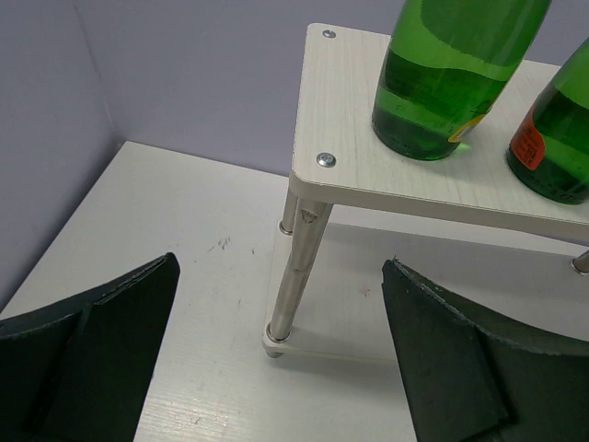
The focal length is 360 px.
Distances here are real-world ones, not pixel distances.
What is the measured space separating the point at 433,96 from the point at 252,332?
0.398 meters

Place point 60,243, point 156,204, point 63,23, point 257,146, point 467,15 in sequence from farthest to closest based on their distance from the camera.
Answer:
point 257,146, point 156,204, point 60,243, point 63,23, point 467,15

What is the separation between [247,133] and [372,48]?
0.350m

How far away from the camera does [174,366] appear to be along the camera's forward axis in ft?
1.498

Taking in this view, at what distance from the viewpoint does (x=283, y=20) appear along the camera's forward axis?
469mm

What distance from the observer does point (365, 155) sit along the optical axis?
8.76 inches

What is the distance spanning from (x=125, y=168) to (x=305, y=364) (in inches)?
17.88

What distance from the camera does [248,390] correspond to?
452mm

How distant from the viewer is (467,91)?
18.4 cm

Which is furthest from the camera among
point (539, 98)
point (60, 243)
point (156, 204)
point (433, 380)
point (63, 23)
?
point (156, 204)

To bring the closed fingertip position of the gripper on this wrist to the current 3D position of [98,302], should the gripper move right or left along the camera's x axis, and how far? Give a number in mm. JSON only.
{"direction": "left", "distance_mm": 45}

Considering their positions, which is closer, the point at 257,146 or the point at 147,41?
the point at 147,41

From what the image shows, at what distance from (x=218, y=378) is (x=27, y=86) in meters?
0.440

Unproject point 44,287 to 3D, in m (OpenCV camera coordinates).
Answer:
(-0.345, 0.089, 0.495)

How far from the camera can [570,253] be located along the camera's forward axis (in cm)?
58.4

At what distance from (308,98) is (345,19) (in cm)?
27.5

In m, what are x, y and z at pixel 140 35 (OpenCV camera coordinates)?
(-0.222, -0.273, 0.519)

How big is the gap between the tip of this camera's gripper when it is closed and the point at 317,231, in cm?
11.0

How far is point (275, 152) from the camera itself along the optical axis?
645 millimetres

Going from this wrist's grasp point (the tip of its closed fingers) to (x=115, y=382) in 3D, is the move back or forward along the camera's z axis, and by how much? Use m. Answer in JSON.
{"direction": "back", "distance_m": 0.050}

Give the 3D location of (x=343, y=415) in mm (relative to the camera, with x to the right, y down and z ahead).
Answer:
(63, 241, 449)

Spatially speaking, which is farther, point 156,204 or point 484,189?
point 156,204

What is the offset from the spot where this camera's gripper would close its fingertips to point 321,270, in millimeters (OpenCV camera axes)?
(45, 47, 347)

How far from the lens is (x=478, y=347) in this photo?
7.3 centimetres

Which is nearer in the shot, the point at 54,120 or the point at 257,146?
the point at 54,120

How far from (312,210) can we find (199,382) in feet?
1.070

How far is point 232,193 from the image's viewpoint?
25.11 inches
